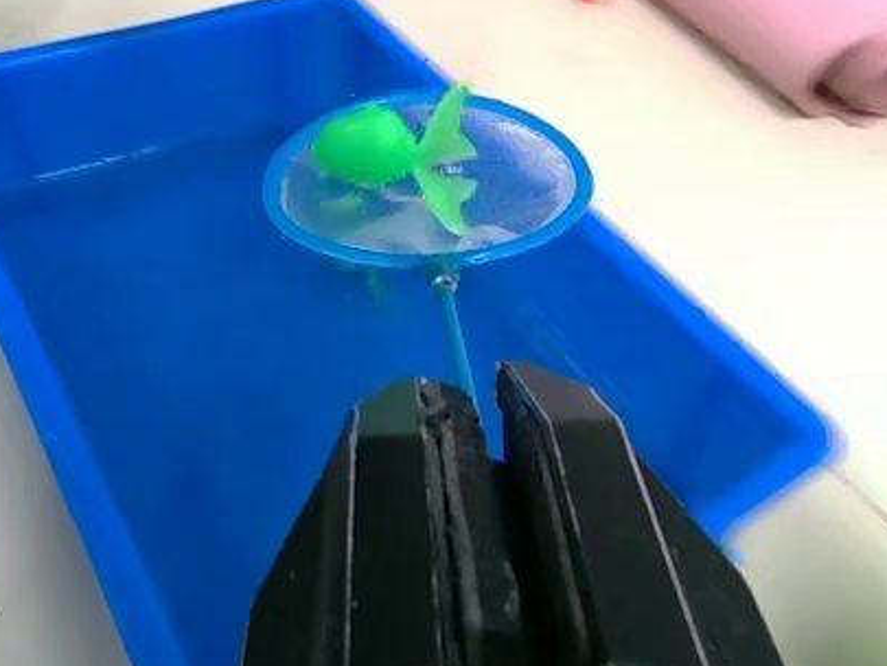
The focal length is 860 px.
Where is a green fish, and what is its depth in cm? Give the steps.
Pixel: (369, 150)
Edges: (335, 178), (470, 159)
Apparent span = √((470 − 335)² + (178 − 159)²) = 136 px
Actual span ≈ 3.2 cm
Distance from the camera = focal length × actual span / apparent span = 860 × 3.2 / 136 = 20.2 cm
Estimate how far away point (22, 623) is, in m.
0.261
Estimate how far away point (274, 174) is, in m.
0.214
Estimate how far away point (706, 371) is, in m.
0.265
